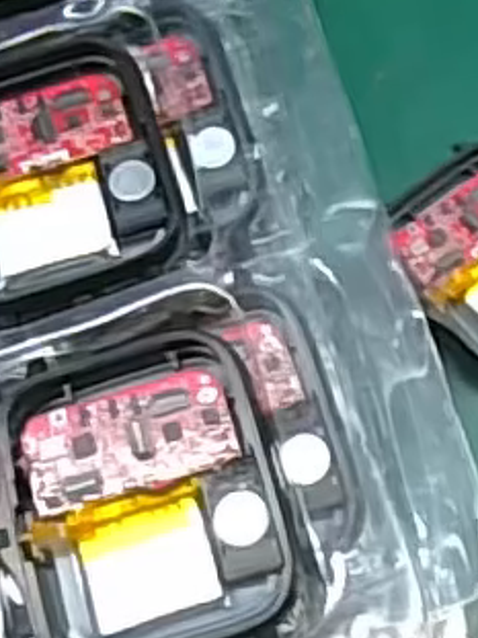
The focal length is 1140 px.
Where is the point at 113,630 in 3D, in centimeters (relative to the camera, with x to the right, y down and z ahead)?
(-1.7, 4.3, 15.7)

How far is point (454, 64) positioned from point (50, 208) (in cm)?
11.4

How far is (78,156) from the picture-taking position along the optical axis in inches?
7.22

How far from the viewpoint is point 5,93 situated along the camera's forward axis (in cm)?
18.8

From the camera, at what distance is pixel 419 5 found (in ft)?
0.857

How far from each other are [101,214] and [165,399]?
33 mm

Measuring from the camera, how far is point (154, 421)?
16.3 centimetres

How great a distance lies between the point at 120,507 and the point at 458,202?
0.108 meters

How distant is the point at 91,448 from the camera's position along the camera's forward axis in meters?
0.164

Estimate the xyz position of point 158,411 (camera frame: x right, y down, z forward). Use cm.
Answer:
(-1.1, 1.3, 16.4)

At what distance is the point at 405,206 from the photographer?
235 mm

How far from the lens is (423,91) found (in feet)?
0.829

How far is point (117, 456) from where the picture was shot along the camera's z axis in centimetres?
16.3

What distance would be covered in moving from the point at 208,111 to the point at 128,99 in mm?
14

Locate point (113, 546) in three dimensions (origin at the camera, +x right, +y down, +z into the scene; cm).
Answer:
(-1.8, 3.2, 16.1)

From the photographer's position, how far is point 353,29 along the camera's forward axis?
0.261 m
